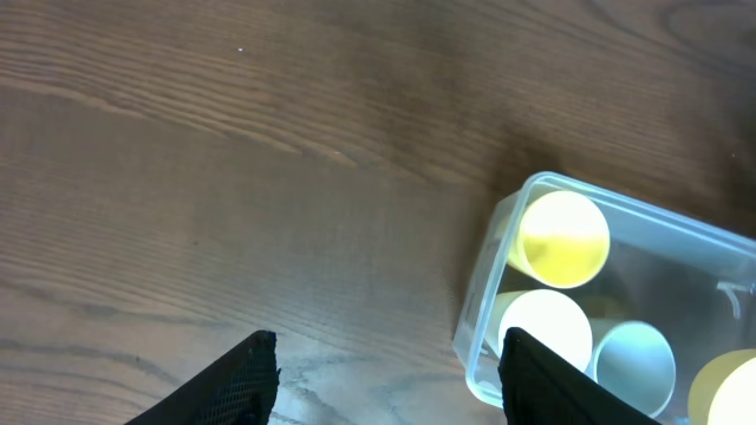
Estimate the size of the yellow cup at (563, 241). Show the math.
Real size ≈ 7.8 cm
Endpoints: (547, 285), (580, 195)
Apparent size = sqrt((580 - 547)^2 + (285 - 195)^2) = 96 px
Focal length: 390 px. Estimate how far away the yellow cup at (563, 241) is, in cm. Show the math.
Distance = focal length * real size / apparent size = 390 * 7.8 / 96 = 31.7 cm
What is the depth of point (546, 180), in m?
0.315
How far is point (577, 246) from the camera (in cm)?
33.1
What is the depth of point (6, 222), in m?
0.371
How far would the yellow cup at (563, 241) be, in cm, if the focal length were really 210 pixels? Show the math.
Distance = focal length * real size / apparent size = 210 * 7.8 / 96 = 17.1 cm
